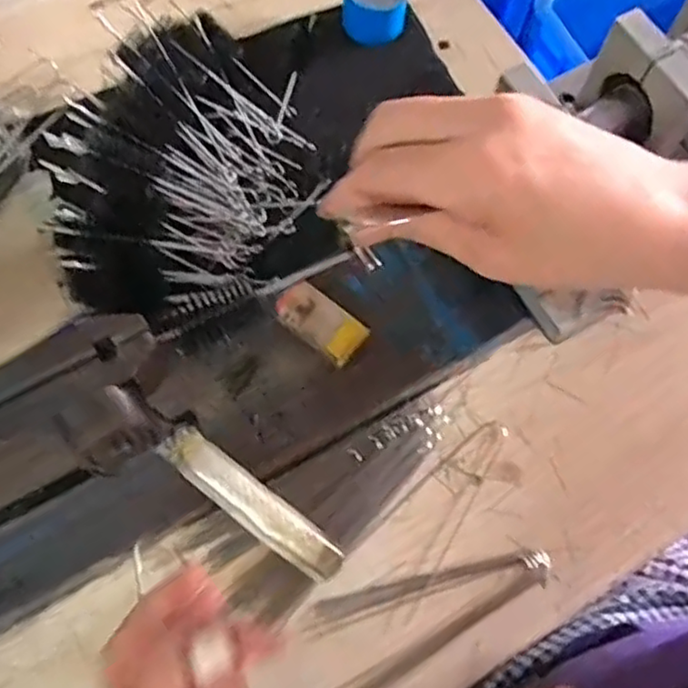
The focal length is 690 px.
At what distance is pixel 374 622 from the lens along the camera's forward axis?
0.401 meters

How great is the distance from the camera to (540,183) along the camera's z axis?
0.756 feet

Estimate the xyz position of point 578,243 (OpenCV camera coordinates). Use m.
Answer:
(0.081, -0.035, 0.235)

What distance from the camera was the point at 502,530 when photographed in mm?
422

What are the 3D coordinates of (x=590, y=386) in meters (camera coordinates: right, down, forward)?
(0.165, 0.029, 0.454)

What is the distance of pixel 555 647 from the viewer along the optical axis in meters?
0.387

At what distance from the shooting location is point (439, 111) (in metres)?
0.253

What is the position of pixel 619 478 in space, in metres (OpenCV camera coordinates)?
(0.178, 0.087, 0.436)

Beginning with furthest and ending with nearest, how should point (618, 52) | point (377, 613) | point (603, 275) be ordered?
1. point (377, 613)
2. point (618, 52)
3. point (603, 275)

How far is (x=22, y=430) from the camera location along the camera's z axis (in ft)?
0.945

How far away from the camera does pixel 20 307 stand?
1.512ft

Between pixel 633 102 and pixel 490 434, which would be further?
pixel 490 434

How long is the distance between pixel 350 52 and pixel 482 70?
0.106 meters

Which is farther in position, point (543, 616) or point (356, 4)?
point (356, 4)

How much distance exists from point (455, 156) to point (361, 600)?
27.8cm

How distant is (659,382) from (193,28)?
394mm

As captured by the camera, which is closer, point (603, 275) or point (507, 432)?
point (603, 275)

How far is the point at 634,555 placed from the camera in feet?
1.373

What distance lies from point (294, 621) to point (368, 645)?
0.046 m

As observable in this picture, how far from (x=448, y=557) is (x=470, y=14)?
434 mm

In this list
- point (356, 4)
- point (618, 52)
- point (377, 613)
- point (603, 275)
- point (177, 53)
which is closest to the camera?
point (603, 275)

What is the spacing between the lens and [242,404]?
1.318 feet

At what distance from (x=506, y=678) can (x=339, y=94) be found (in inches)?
16.39
